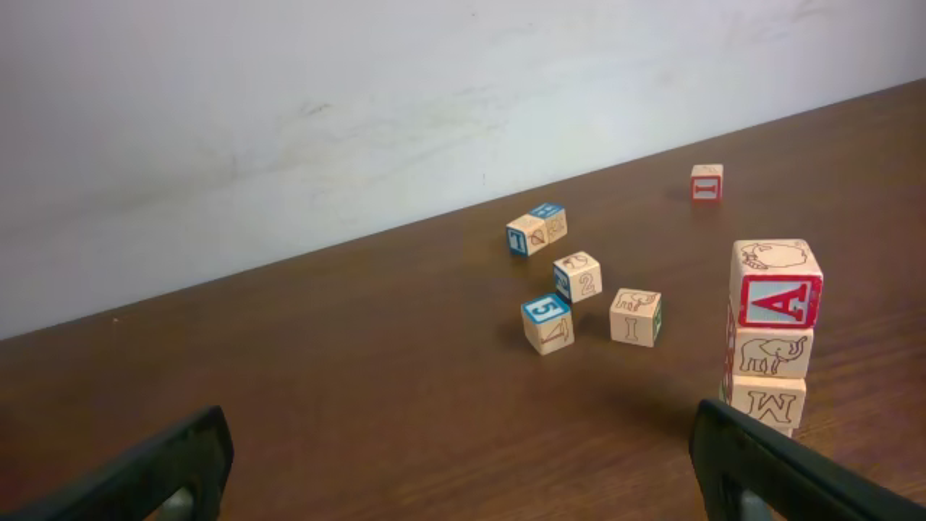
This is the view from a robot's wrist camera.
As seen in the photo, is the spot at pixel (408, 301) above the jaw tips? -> Yes.
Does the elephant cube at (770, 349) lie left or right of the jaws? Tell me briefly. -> Right.
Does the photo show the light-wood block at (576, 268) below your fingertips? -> No.
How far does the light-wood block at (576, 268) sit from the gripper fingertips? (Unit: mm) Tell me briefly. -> Around 323 mm, I'd say.
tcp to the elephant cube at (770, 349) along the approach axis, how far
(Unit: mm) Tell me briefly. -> It's 106 mm.
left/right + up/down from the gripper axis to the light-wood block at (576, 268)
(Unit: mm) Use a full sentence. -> It's 95 mm to the right and 110 mm down in the gripper's frame.
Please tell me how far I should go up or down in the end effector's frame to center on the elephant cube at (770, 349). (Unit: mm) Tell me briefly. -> Move the gripper 60 mm down.
